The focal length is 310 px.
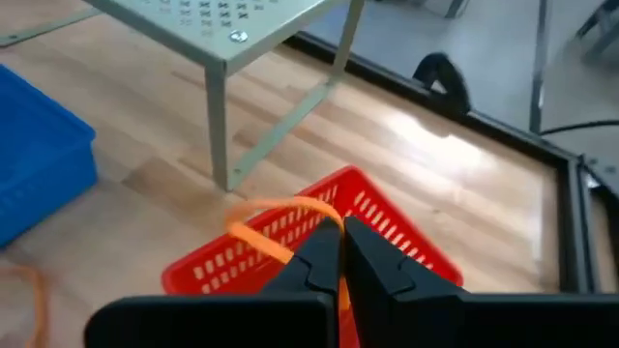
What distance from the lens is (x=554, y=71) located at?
2.371 meters

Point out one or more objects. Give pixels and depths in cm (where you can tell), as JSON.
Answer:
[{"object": "orange band", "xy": [280, 221]}, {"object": "red basket", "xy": [388, 227], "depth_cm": 23.6}]

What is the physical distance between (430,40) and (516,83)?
660 millimetres

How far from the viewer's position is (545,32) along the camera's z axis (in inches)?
110.69

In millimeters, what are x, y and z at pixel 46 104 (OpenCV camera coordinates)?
(-198, -51, 228)

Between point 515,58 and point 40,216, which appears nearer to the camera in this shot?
point 40,216

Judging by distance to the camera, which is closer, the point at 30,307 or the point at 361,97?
the point at 30,307

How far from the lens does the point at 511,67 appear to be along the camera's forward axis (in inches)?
88.57

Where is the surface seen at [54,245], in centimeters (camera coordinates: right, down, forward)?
(-18.8, 5.1, 22.3)

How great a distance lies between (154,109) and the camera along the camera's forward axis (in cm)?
31.5

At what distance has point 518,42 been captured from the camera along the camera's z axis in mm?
2530

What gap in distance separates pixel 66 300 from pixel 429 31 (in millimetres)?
2631

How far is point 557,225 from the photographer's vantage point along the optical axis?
0.322 metres

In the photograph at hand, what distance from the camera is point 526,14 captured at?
2.925 m

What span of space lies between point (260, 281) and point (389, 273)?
18.6 cm

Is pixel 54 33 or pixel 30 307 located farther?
pixel 54 33

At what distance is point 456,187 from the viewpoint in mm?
328

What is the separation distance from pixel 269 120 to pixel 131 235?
6.69 inches
